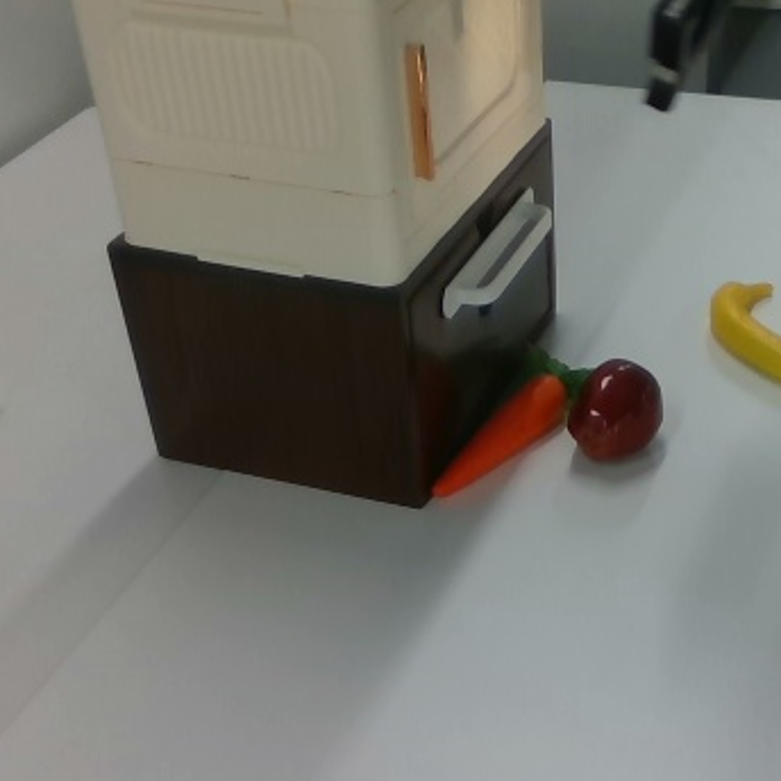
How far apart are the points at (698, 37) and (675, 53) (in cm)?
2.6
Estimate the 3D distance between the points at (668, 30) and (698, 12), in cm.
3.1
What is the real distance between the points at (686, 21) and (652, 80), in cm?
8.5
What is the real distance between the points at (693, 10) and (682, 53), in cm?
3.2
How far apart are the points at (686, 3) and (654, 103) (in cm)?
10.4
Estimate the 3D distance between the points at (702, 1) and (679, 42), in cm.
3.3
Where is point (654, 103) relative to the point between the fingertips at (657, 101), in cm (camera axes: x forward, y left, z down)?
-0.6, 0.2, 0.3
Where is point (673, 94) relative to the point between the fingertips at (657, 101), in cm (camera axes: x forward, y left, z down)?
-1.6, -1.1, -0.1
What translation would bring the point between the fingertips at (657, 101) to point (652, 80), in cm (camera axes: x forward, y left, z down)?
-2.2, 0.5, -1.0
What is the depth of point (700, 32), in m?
1.033
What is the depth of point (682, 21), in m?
0.990
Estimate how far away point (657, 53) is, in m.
1.039
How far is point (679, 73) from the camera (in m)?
1.064
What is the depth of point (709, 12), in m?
1.021
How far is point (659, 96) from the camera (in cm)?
107.3
